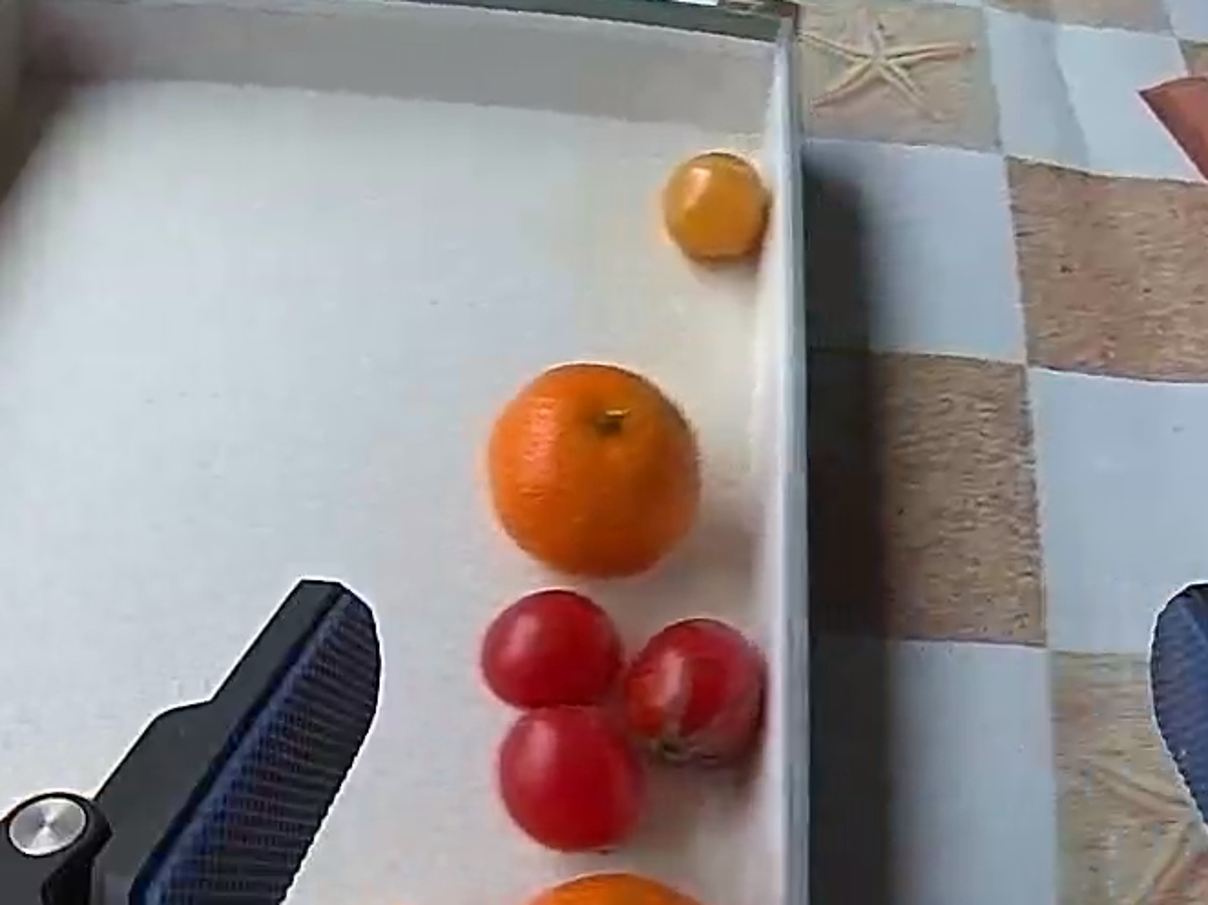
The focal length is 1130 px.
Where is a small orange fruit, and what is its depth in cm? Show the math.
Pixel: (593, 462)
Opposite edges: (592, 364), (592, 577)
Apparent span = 577 - 364 = 213 px
True span ≈ 3.6 cm
Depth = focal length × true span / apparent span = 1130 × 3.6 / 213 = 19.1 cm
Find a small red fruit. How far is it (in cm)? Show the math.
Pixel: (553, 643)
Opposite edges: (480, 647), (619, 647)
Apparent span = 619 - 480 = 139 px
True span ≈ 2.2 cm
Depth = focal length × true span / apparent span = 1130 × 2.2 / 139 = 17.9 cm
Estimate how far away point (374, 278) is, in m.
0.234
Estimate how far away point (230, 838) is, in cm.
7.5
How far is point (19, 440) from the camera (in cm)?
19.3
